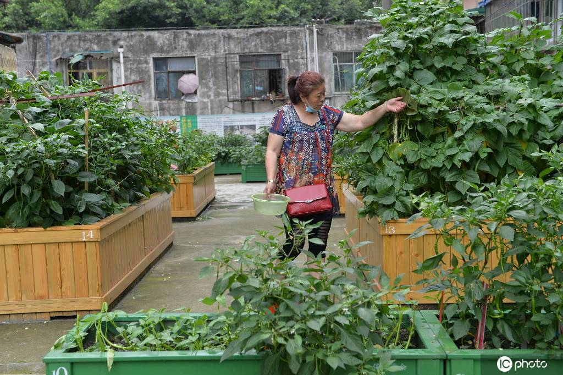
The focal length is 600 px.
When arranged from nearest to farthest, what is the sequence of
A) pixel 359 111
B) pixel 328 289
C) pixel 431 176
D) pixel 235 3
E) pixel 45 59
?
pixel 328 289 < pixel 431 176 < pixel 359 111 < pixel 45 59 < pixel 235 3

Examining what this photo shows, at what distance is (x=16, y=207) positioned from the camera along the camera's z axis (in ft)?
14.8

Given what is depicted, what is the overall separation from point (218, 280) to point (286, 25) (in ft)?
83.9

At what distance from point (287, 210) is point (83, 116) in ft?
7.53

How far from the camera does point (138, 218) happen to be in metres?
5.91

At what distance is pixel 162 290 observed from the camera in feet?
18.1

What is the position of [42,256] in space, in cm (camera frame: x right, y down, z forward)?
(-183, 53, 460)

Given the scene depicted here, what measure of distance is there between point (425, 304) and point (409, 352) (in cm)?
228

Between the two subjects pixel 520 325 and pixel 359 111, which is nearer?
pixel 520 325

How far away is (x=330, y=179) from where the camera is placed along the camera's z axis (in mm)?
4172

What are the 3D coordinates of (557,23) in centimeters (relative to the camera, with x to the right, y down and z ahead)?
(422, -250, 920)

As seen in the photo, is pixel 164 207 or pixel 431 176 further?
pixel 164 207

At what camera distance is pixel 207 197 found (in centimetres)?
1157

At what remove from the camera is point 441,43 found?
4316mm

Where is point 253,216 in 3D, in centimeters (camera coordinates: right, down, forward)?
(-48, 48, 1012)

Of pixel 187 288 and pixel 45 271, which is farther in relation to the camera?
pixel 187 288

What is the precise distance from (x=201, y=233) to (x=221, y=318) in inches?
250

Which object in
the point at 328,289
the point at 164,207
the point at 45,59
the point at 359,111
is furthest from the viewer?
the point at 45,59

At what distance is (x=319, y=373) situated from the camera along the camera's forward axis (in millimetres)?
2113

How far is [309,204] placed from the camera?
154 inches

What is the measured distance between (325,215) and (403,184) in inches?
24.4

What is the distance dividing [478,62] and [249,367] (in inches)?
127

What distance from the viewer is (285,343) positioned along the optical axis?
206cm
